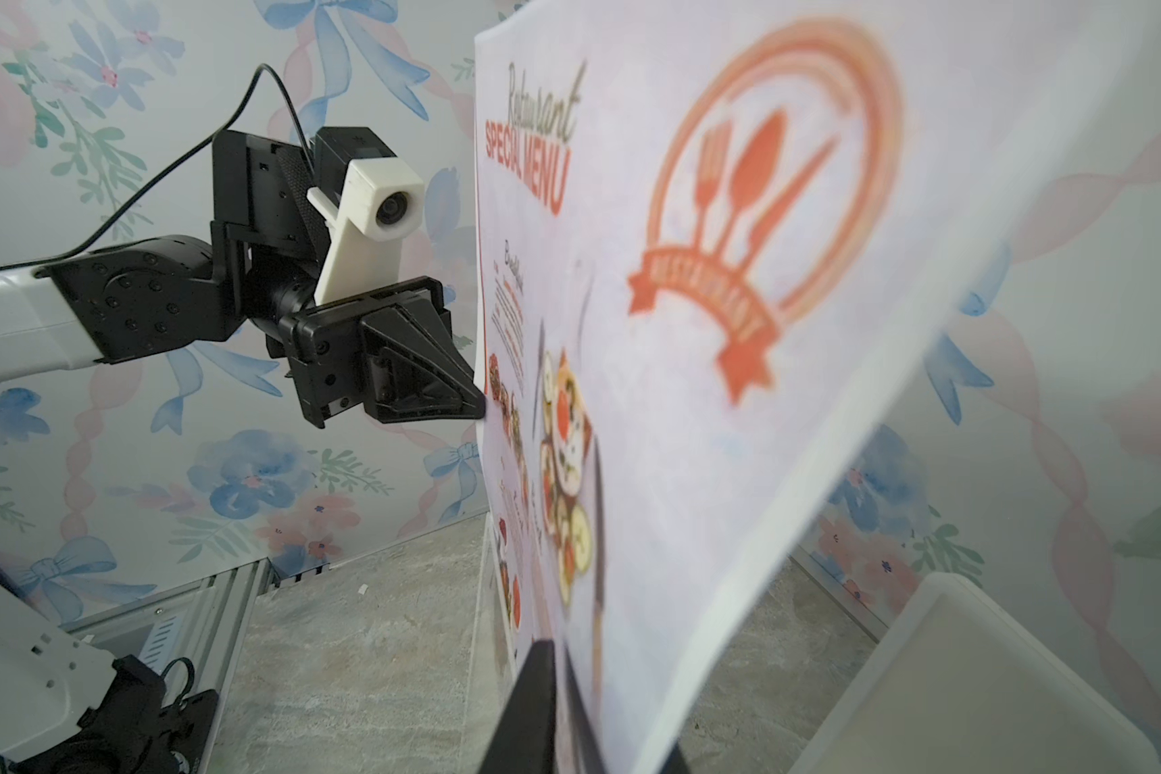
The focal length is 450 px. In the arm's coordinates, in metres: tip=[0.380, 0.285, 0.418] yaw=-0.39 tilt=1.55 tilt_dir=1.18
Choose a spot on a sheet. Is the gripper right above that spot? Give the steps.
Sheet: at (747, 352)
Spot straight below the gripper: (598, 664)
Error right in the image ≈ 0.021 m
Error up in the image ≈ -0.013 m, after correcting for the viewing angle (in raw pixels, the point is above the landing spot)
Image right, in the arm's axes = (cos(yaw), sin(yaw)) = (cos(-0.39), sin(-0.39)) = (0.925, -0.380)
Image up, in the arm's axes = (-sin(yaw), cos(yaw)) = (0.380, 0.925)
Move = error right * image right + error up * image up = 0.021 * (0.925, -0.380) + (-0.013) * (0.380, 0.925) = (0.014, -0.020) m
New position = tip + move = (0.380, 0.285) + (0.014, -0.020) = (0.394, 0.265) m
Distance to move = sqrt(0.014^2 + (-0.020)^2) = 0.024 m
Lined up (within 0.02 m)? 0.024 >= 0.02, so no
